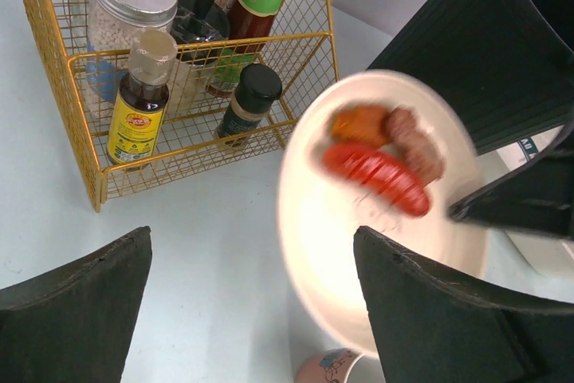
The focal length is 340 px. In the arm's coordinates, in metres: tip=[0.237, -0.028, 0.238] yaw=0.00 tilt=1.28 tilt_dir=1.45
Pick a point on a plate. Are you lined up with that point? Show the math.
Plate: pixel (324, 207)
Going straight down, the gripper lands at: (167, 291)
Offset right in the picture ≈ 0.073 m
Offset up in the picture ≈ 0.040 m
Picture right, in the arm's axes = (cos(yaw), sin(yaw)) = (cos(0.00), sin(0.00)) = (1.000, 0.000)
Picture up, in the arm's axes = (-sin(yaw), cos(yaw)) = (0.000, 1.000)
Move = offset right × picture right + offset up × picture up = 0.073 × (1.000, 0.000) + 0.040 × (0.000, 1.000) = (0.073, 0.040) m
Target = tip + move = (0.237, -0.028) + (0.073, 0.040) = (0.310, 0.012) m
Length of the move = √(0.073² + 0.040²) = 0.083 m
Lined up (within 0.02 m)? 0.083 ≥ 0.02, so no
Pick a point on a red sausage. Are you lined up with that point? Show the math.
Red sausage: pixel (355, 161)
Going straight down, the gripper lands at: (167, 291)
Offset right in the picture ≈ 0.090 m
Offset up in the picture ≈ 0.070 m
Picture right, in the arm's axes = (cos(yaw), sin(yaw)) = (cos(0.00), sin(0.00)) = (1.000, 0.000)
Picture up, in the arm's axes = (-sin(yaw), cos(yaw)) = (0.000, 1.000)
Move = offset right × picture right + offset up × picture up = 0.090 × (1.000, 0.000) + 0.070 × (0.000, 1.000) = (0.090, 0.070) m
Target = tip + move = (0.237, -0.028) + (0.090, 0.070) = (0.327, 0.042) m
Length of the move = √(0.090² + 0.070²) = 0.114 m
Lined up (within 0.02 m)? 0.114 ≥ 0.02, so no
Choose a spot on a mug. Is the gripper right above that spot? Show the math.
Mug: pixel (327, 367)
Going straight down, the gripper lands at: (167, 291)
Offset right in the picture ≈ 0.143 m
Offset up in the picture ≈ -0.070 m
Picture right, in the arm's axes = (cos(yaw), sin(yaw)) = (cos(0.00), sin(0.00)) = (1.000, 0.000)
Picture up, in the arm's axes = (-sin(yaw), cos(yaw)) = (0.000, 1.000)
Move = offset right × picture right + offset up × picture up = 0.143 × (1.000, 0.000) + (-0.070) × (0.000, 1.000) = (0.143, -0.070) m
Target = tip + move = (0.237, -0.028) + (0.143, -0.070) = (0.380, -0.098) m
Length of the move = √(0.143² + (-0.070)²) = 0.159 m
Lined up (within 0.02 m)? 0.159 ≥ 0.02, so no
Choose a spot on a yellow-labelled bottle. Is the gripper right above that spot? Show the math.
Yellow-labelled bottle: pixel (142, 100)
Going straight down, the gripper lands at: (167, 291)
Offset right in the picture ≈ -0.052 m
Offset up in the picture ≈ 0.120 m
Picture right, in the arm's axes = (cos(yaw), sin(yaw)) = (cos(0.00), sin(0.00)) = (1.000, 0.000)
Picture up, in the arm's axes = (-sin(yaw), cos(yaw)) = (0.000, 1.000)
Move = offset right × picture right + offset up × picture up = -0.052 × (1.000, 0.000) + 0.120 × (0.000, 1.000) = (-0.052, 0.120) m
Target = tip + move = (0.237, -0.028) + (-0.052, 0.120) = (0.185, 0.092) m
Length of the move = √((-0.052)² + 0.120²) = 0.131 m
Lined up (within 0.02 m)? 0.131 ≥ 0.02, so no
